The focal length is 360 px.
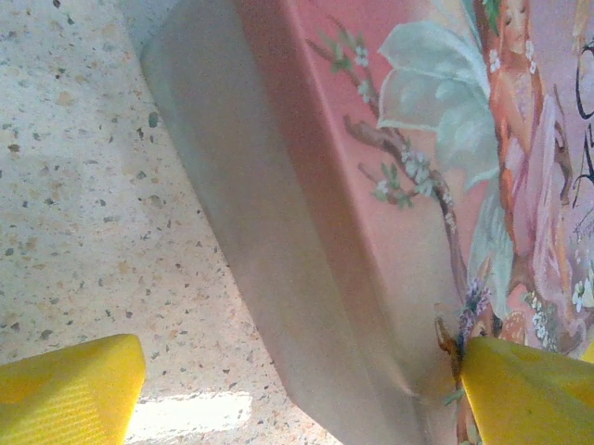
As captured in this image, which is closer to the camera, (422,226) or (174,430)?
(422,226)

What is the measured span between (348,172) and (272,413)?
13.9 cm

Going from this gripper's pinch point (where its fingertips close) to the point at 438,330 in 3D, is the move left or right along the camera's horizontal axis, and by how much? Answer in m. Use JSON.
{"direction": "right", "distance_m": 0.033}

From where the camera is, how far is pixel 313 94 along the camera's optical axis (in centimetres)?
6.6

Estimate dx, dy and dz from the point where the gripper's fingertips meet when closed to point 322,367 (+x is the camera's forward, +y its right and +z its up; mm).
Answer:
(25, 7, -13)

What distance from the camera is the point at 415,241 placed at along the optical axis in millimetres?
80

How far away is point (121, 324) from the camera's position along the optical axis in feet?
0.410

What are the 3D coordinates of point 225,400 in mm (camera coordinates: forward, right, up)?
(151, -30, -75)

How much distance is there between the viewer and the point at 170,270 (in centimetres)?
13.4

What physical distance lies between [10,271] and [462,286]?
0.128 metres

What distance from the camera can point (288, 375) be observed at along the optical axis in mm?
152

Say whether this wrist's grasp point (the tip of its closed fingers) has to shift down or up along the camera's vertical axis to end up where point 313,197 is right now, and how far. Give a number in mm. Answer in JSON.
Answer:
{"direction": "up", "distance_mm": 40}

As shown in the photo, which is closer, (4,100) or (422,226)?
(422,226)

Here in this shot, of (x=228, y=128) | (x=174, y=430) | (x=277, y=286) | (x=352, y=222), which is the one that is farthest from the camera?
(x=174, y=430)

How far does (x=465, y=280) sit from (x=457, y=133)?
3.8cm

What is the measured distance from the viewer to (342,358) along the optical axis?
102 mm

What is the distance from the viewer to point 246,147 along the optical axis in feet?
0.305

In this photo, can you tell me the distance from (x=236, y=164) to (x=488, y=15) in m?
0.076

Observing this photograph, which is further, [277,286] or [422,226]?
[277,286]

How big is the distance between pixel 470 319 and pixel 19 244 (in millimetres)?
131

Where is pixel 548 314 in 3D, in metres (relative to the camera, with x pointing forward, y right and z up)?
(0.131, 0.092, -0.034)

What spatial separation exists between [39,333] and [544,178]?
170 millimetres

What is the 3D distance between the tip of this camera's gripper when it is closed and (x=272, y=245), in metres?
0.031

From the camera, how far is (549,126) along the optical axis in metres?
0.114

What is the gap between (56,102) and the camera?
0.359ft

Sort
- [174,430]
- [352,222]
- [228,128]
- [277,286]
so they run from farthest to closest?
1. [174,430]
2. [277,286]
3. [228,128]
4. [352,222]

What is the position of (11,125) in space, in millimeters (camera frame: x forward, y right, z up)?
(104, -83, 28)
